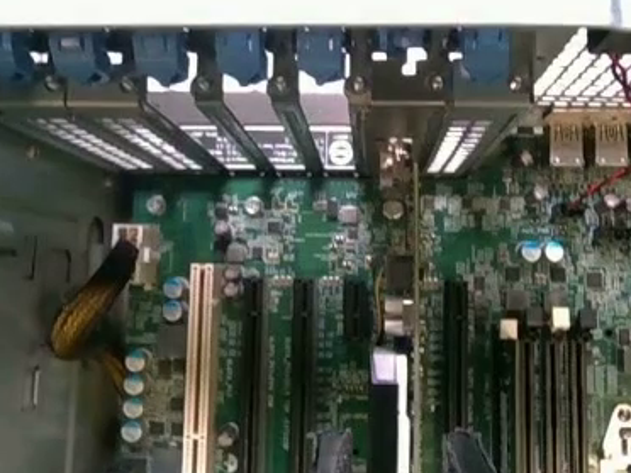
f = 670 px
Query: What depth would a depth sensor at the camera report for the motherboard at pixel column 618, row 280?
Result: About 27.0 centimetres.
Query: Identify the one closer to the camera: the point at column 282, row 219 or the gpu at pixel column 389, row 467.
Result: The gpu at pixel column 389, row 467.
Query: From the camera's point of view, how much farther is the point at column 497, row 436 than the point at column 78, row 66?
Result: About 10.0 centimetres.
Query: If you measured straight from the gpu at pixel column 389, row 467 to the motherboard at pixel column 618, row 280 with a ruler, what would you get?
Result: About 13.4 centimetres.
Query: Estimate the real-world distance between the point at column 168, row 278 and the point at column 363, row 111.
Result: About 14.0 centimetres.
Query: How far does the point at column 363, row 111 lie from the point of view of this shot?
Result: About 18.0 centimetres.
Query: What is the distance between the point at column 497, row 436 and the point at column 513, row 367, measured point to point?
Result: About 3.3 centimetres.
